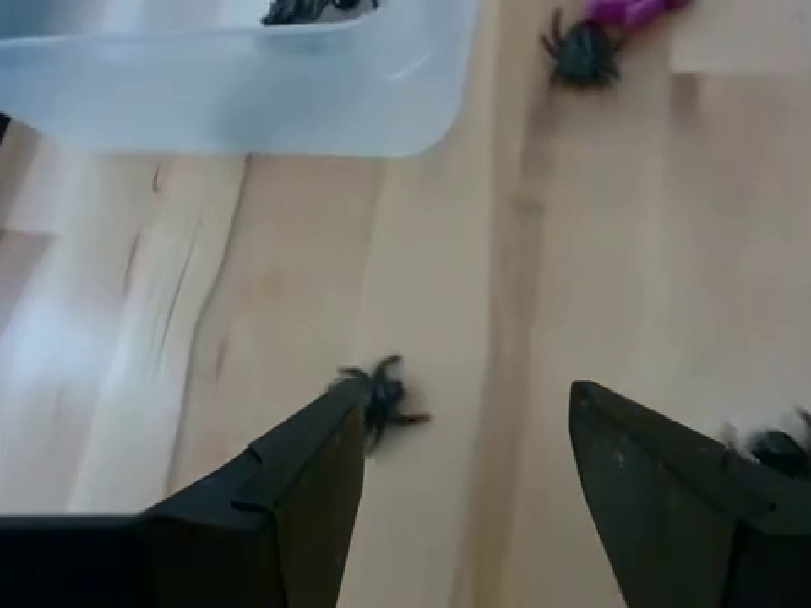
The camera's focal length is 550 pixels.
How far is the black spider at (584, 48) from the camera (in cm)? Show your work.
Actual span ≈ 2.4 cm
Endpoints: (542, 46), (616, 50)
Apparent span = √((616 - 542)² + (50 - 46)²) = 74 px
Depth = focal length · actual span / apparent span = 550 · 2.4 / 74 = 17.8 cm
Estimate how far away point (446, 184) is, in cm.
17.8
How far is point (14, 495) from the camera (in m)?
0.185
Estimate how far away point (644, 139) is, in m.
0.166
